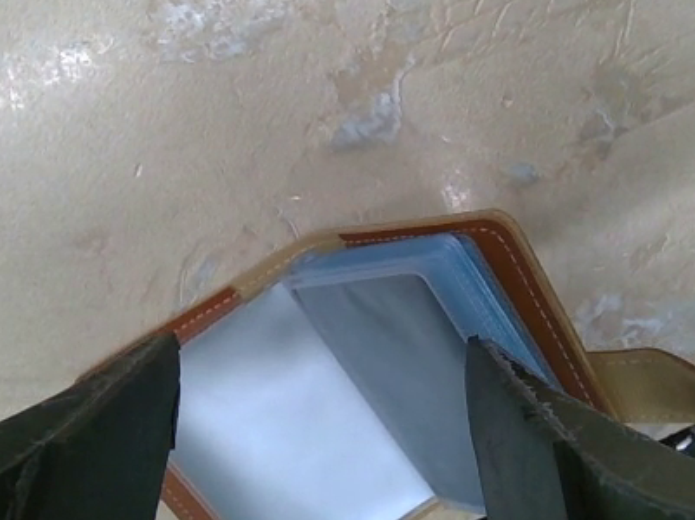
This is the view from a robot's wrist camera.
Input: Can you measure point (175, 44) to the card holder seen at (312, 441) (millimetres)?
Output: 122 mm
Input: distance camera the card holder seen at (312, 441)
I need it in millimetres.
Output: 209 mm
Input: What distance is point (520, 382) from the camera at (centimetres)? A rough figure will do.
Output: 11 cm
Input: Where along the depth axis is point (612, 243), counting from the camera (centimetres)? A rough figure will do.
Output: 21 cm
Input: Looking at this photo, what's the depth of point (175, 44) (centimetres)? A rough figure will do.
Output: 18 cm
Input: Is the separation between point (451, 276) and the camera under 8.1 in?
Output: Yep
